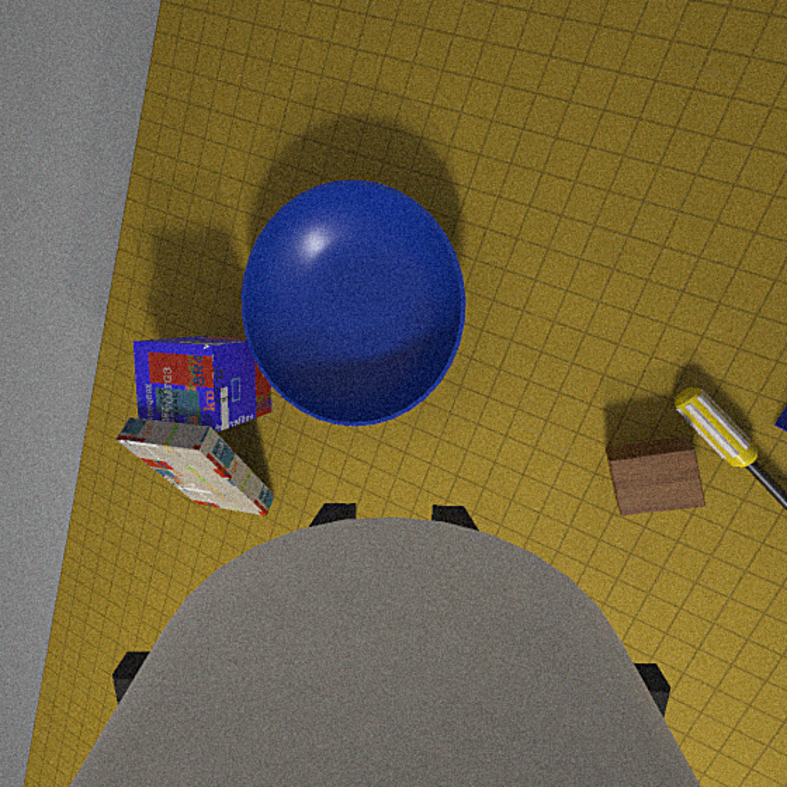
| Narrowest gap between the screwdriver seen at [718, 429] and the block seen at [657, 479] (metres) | 0.008 |
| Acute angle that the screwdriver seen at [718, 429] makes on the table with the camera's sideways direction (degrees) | 46 |
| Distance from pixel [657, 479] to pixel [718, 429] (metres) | 0.049 |
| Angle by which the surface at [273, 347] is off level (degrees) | 55 |
